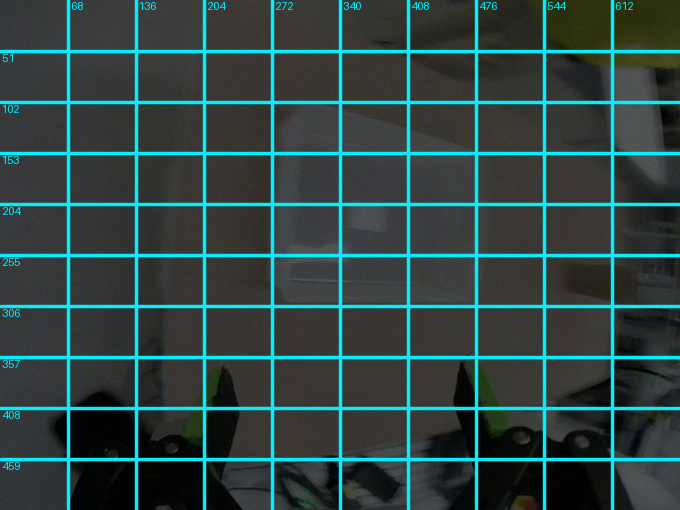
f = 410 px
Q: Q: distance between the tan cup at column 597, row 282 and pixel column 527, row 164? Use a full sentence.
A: The estimated distance from pixel column 527, row 164 to the tan cup at column 597, row 282 is 315 mm.
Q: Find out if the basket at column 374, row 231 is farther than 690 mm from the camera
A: no
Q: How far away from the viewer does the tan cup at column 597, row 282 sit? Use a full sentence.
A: The distance from the camera to the tan cup at column 597, row 282 is 774 mm.
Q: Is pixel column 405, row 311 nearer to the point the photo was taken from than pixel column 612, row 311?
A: yes
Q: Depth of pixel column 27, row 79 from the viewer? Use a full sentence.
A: Looking through the camera, pixel column 27, row 79 is about 912 mm away.
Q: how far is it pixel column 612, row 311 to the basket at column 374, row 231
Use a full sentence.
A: Measured in 3D, the distance from pixel column 612, row 311 to the basket at column 374, row 231 is 858 mm.
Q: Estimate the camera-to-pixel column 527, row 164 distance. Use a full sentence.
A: The camera sees pixel column 527, row 164 at a depth of 720 mm.
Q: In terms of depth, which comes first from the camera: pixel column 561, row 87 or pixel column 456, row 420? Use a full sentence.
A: Of pixel column 561, row 87 and pixel column 456, row 420, nearest the camera position is pixel column 456, row 420.
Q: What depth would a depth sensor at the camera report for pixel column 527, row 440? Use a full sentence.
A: Measured from the camera, pixel column 527, row 440 is 104 mm away.
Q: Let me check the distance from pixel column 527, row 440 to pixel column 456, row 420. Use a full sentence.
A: distance from pixel column 527, row 440 to pixel column 456, row 420 is roughly 618 mm
